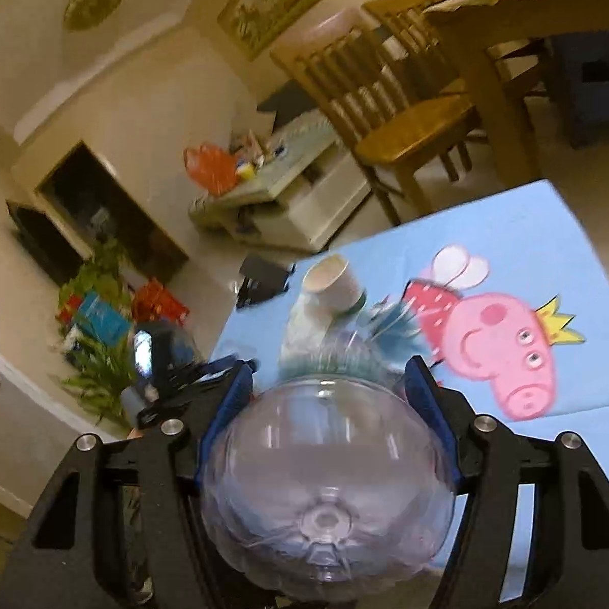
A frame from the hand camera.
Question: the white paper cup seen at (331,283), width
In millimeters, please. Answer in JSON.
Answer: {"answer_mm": 57}

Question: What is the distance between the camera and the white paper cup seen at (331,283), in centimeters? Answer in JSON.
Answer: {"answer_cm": 37.6}

